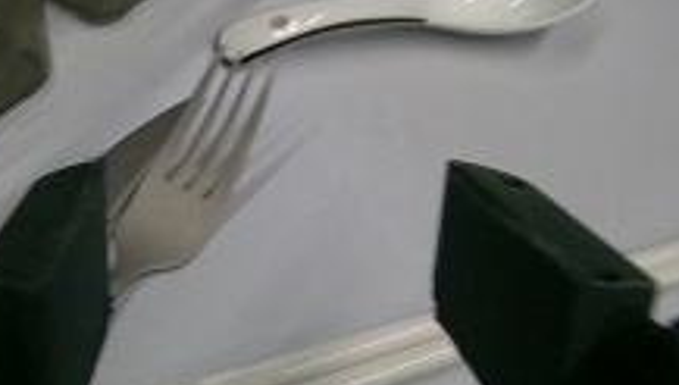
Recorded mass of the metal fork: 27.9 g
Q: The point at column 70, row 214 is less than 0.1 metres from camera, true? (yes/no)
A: Yes
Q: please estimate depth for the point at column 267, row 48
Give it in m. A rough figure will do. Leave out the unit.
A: 0.21
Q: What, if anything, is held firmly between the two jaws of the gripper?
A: Nothing
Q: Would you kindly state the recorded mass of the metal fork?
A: The recorded mass of the metal fork is 27.9 g.
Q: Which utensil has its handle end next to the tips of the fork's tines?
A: The white spoon
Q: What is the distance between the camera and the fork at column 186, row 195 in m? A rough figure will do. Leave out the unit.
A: 0.18
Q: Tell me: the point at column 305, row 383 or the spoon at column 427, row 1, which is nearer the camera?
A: point at column 305, row 383
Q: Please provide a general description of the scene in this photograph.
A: Several utensils lie on a pale, greyish-white surface, viewed between two dark gripper jaws. A metal fork rests beside the left jaw, a glossy white spoon lies at the top, and pale, rod-like items cross the lower part of the view. A dark greenish object is partly visible in the upper left corner.
